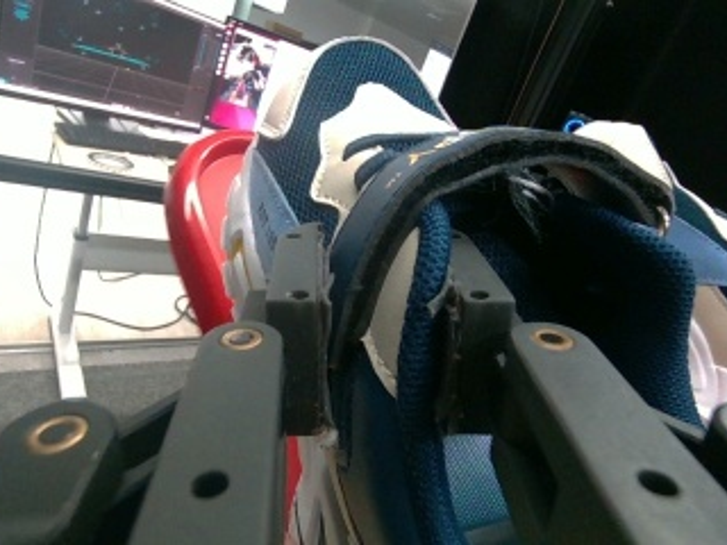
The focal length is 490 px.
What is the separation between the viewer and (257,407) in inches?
2.42

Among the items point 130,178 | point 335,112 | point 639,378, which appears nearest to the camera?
point 639,378

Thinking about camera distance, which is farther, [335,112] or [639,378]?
[335,112]

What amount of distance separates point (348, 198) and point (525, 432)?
0.261ft

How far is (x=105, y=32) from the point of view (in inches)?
50.46

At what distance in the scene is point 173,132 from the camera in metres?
1.572

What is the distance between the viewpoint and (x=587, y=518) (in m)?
0.054

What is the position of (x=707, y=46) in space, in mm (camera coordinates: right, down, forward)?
(886, -584, 1310)

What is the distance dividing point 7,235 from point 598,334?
2025 millimetres

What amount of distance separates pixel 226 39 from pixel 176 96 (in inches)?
9.48

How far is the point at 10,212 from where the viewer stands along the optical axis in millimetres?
1614

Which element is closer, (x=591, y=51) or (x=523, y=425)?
(x=523, y=425)

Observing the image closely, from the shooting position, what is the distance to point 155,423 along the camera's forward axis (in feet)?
0.229

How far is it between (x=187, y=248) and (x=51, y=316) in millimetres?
1793

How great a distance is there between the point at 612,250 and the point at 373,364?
0.193ft

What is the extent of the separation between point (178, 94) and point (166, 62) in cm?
10.2

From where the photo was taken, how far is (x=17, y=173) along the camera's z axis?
2.657 ft

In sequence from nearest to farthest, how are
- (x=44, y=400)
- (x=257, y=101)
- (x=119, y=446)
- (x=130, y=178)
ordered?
(x=119, y=446) → (x=130, y=178) → (x=44, y=400) → (x=257, y=101)

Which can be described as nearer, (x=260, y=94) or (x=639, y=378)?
(x=639, y=378)

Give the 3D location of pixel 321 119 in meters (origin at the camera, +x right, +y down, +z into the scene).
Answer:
(-0.014, -0.052, 0.165)

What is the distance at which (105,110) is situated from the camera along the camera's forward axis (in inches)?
54.53

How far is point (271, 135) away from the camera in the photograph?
165 millimetres

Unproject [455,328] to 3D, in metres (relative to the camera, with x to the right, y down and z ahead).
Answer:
(0.015, 0.009, 0.084)
